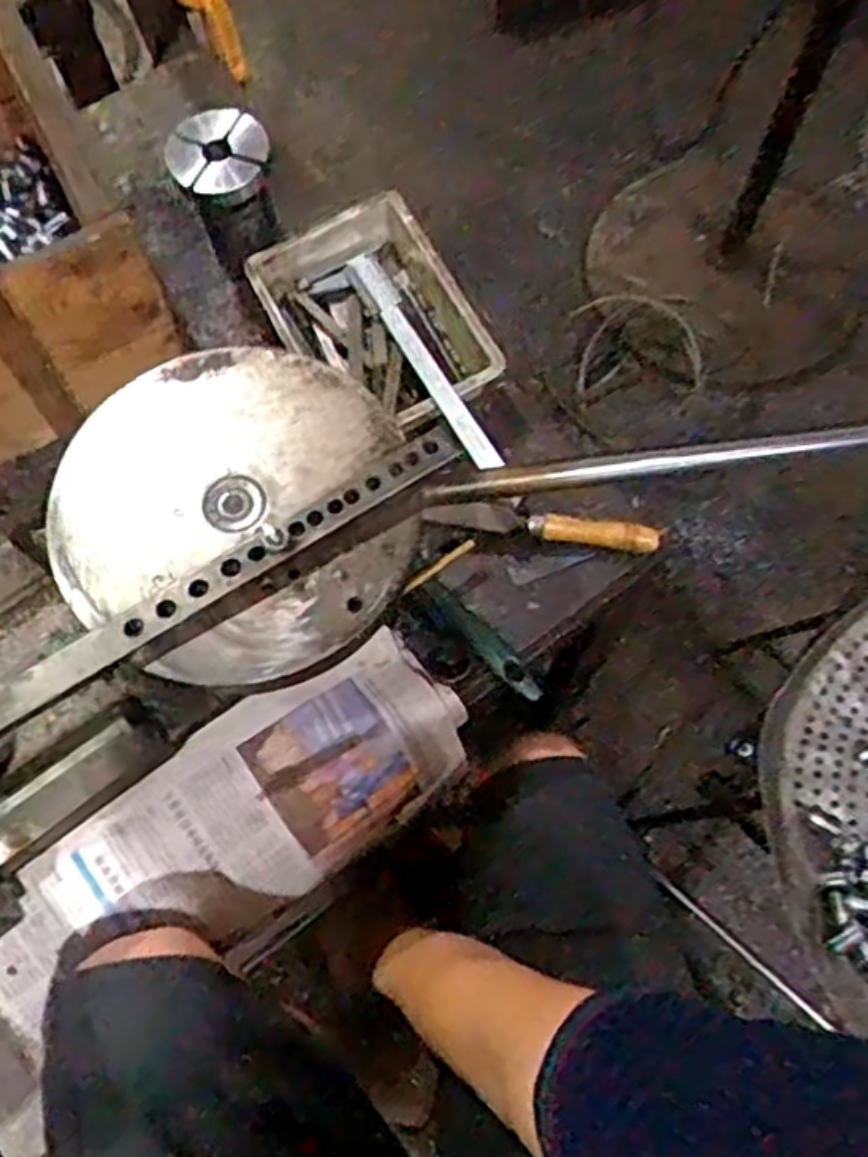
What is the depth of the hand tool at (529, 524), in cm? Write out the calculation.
Opposite edges: (427, 508), (661, 543)
Real size parallel to the image plane ≈ 15.6 cm
Apparent size = √((661 - 427)² + (543 - 508)²) = 237 px
Focal length ≈ 910 px
Depth = focal length · real size / apparent size = 910 · 15.6 / 237 = 59.9 cm
